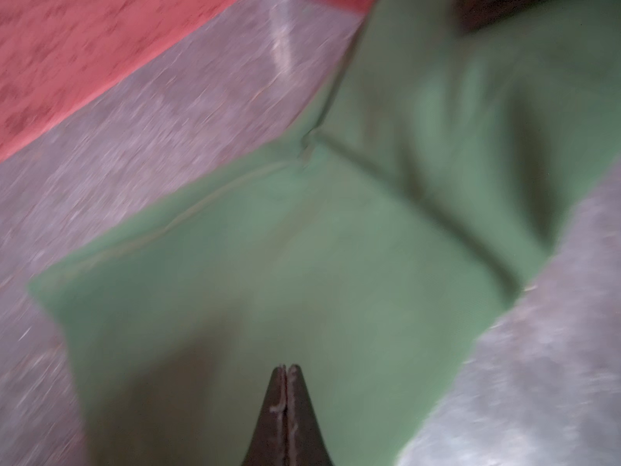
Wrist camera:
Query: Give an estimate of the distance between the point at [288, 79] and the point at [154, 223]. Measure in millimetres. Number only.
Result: 229
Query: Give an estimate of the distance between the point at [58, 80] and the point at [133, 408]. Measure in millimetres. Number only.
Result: 381
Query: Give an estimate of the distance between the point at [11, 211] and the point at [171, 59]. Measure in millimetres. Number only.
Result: 263
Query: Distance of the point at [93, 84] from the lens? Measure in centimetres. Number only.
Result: 33.5
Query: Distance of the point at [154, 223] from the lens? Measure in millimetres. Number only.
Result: 234
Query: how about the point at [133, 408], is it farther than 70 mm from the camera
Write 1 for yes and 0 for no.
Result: 1
